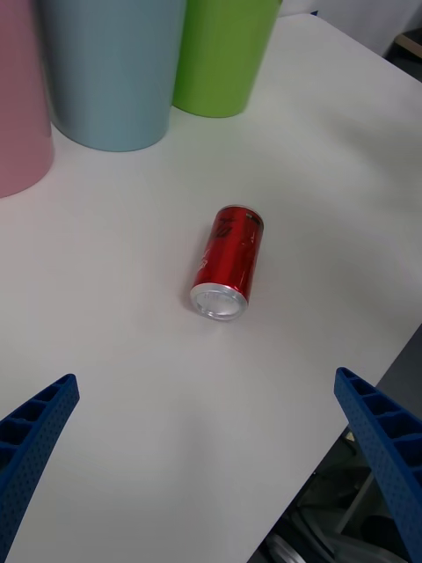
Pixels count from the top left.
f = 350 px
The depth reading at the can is 29.8 centimetres.
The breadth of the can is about 4.7 centimetres.
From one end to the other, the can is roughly 11.3 centimetres.
